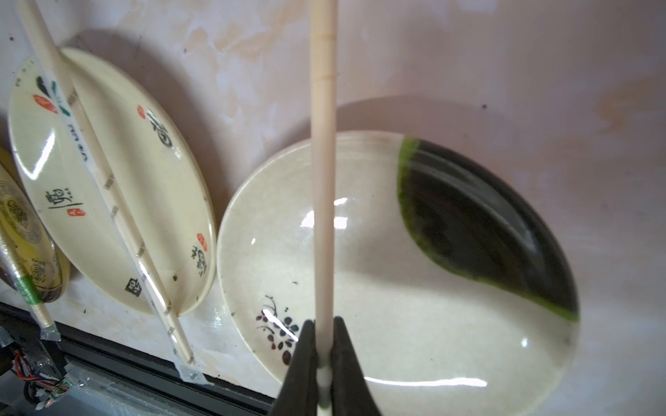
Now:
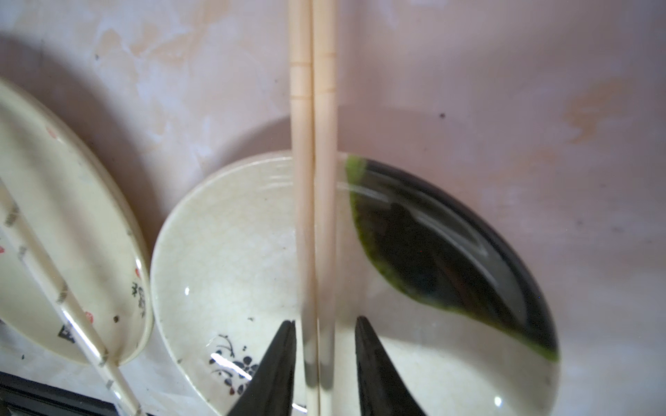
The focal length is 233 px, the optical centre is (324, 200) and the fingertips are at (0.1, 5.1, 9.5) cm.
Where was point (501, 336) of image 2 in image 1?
[526, 302]
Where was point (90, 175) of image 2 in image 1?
[174, 149]
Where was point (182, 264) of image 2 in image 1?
[244, 229]
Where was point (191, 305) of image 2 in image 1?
[246, 266]
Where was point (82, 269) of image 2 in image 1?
[153, 232]
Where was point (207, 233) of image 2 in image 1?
[268, 202]
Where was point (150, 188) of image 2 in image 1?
[218, 163]
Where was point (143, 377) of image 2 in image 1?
[189, 333]
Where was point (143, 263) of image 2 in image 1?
[213, 225]
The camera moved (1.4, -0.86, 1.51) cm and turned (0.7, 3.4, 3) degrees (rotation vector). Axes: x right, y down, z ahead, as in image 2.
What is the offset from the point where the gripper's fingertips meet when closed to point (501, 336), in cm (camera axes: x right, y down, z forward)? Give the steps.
In image 1: (526, 302)
Lens distortion: small
Corrected for the turn = (526, 302) rotated by (-0.7, -3.4, -3) degrees = (509, 290)
Shift in y = 290 - 336 = -46 px
Pixels from centre = 290 - 200 = 90 px
Depth = (focal length * move down - pixels from centre * move ahead) / shift = (233 * (-0.86) - 90 * 1.51) / (-46) = (-200.38 - 135.9) / (-46) = -336.28 / (-46) = 7.3 cm
Right of the camera: about 5.5 cm
Down from the camera: about 4.0 cm
From the fingertips = (right, down, depth) - fingertips = (5.5, 4.0, 7.3) - (0.1, 5.1, 9.5) = (5.4, -1.1, -2.2) cm
Is that point where the fingertips would close? no
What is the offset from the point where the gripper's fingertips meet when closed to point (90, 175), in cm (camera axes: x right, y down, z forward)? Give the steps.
In image 1: (174, 149)
Lens distortion: small
Corrected for the turn = (174, 149) rotated by (-0.7, -3.4, -3) degrees = (152, 158)
Shift in x = 152 - 90 = 62 px
Pixels from centre = 152 - 324 = -172 px
Depth = (focal length * move right - pixels from centre * move ahead) / shift = (233 * 1.4 - (-172) * 1.51) / 62 = (326.2 - (-259.72)) / 62 = 585.92 / 62 = 9.5 cm
Right of the camera = (x - centre x) * depth / focal length = (90 - 324) * 9.5 / 233 = -9.5 cm
Down from the camera = (y - centre y) * depth / focal length = (175 - 200) * 9.5 / 233 = -1.0 cm
From the fingertips = (right, down, depth) - fingertips = (-9.5, -1.0, 9.5) - (0.1, 5.1, 9.5) = (-9.6, -6.1, 0.0) cm
Is that point where the fingertips would close? no
